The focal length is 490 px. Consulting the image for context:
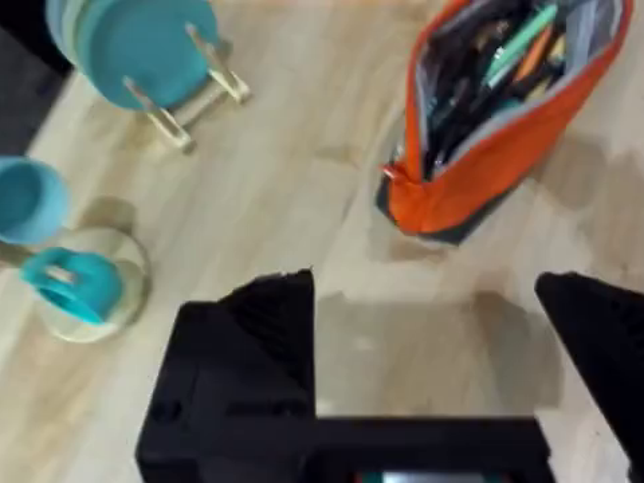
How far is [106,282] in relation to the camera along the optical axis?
34.3cm

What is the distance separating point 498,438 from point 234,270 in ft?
1.092

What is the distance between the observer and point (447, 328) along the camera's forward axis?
0.367 m

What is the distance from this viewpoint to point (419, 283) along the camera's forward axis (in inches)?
14.91

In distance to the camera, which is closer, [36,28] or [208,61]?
[208,61]

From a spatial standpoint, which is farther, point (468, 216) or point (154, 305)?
point (154, 305)

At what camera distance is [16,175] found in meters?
0.309

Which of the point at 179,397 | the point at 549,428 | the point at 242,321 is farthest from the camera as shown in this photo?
the point at 549,428

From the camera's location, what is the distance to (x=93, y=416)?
39.1 centimetres

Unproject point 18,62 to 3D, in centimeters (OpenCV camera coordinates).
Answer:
(-98.7, -58.1, 157.8)

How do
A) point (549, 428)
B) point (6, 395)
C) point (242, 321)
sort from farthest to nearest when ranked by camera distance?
point (6, 395)
point (549, 428)
point (242, 321)

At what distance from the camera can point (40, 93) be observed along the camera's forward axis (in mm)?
1521

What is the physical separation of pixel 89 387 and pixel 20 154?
4.417 feet

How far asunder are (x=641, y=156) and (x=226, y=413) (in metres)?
0.395

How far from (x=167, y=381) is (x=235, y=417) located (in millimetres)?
22

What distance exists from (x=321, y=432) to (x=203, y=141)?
1.265ft

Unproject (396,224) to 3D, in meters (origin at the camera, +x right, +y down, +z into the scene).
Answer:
(0.060, -0.013, 0.394)

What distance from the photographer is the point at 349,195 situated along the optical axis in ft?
1.335

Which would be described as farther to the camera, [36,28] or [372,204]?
[36,28]

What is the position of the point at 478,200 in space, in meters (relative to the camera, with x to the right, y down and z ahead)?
(0.112, -0.029, 0.352)

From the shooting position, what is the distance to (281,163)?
42.5 centimetres

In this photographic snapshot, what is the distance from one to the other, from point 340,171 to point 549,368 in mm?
219

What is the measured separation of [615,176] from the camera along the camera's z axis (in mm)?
378
